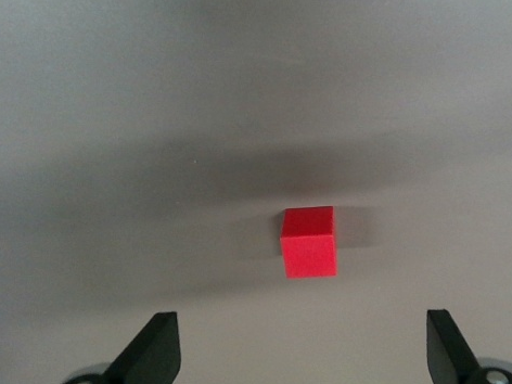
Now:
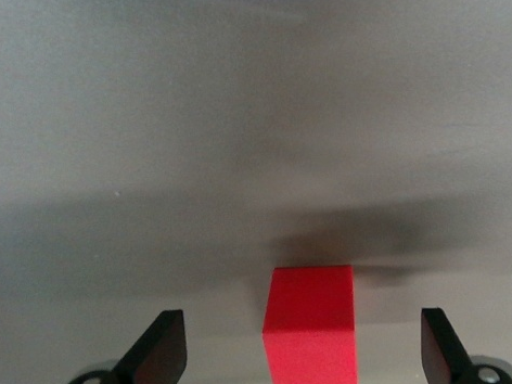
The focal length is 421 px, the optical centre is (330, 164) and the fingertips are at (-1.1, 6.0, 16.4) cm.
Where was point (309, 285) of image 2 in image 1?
[308, 216]
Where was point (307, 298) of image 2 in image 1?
[307, 222]
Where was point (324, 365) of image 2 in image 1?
[317, 259]
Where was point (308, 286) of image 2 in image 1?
[308, 216]
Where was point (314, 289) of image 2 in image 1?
[311, 217]
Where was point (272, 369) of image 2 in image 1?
[285, 262]
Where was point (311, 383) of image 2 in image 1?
[309, 273]
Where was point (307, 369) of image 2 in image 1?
[306, 262]
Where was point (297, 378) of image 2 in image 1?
[300, 269]
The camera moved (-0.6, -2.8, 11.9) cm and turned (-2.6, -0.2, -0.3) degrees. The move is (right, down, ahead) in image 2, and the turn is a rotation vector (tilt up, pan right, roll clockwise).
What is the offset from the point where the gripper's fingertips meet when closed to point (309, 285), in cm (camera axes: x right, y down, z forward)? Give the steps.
Match in image 1: (308, 216)
Lens distortion: small
Corrected for the turn = (308, 216) rotated by (2.6, 0.2, 0.3) degrees = (309, 197)
Shift in y = 197 - 285 = -88 px
Pixels from centre = 197 - 164 = 33 px
Depth = (focal length * move down - pixels from centre * move ahead) / shift = (421 * (-2.8) - 33 * 11.9) / (-88) = (-1178.8 - 392.7) / (-88) = -1571.5 / (-88) = 17.9 cm
Right of the camera = (x - centre x) * depth / focal length = (309 - 330) * 17.9 / 421 = -0.9 cm
Down from the camera = (y - centre y) * depth / focal length = (285 - 164) * 17.9 / 421 = 5.1 cm
Offset = (right, down, depth) - fingertips = (-0.9, 5.1, 17.9) - (-1.1, 6.0, 16.4) = (0.2, -0.9, 1.5) cm
Would the fingertips close on that exact spot? no
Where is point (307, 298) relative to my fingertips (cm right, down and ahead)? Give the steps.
Match in image 1: (307, 222)
Lens distortion: small
Corrected for the turn = (307, 222) rotated by (2.6, 0.2, 0.3) degrees = (308, 203)
Shift in y = 203 - 298 = -95 px
Pixels from centre = 203 - 164 = 39 px
Depth = (focal length * move down - pixels from centre * move ahead) / shift = (421 * (-2.8) - 39 * 11.9) / (-95) = (-1178.8 - 464.1) / (-95) = -1642.9 / (-95) = 17.3 cm
Right of the camera = (x - centre x) * depth / focal length = (307 - 330) * 17.3 / 421 = -0.9 cm
Down from the camera = (y - centre y) * depth / focal length = (298 - 164) * 17.3 / 421 = 5.5 cm
Offset = (right, down, depth) - fingertips = (-0.9, 5.5, 17.3) - (-1.1, 6.0, 16.4) = (0.2, -0.5, 0.9) cm
Would the fingertips close on that exact spot? maybe
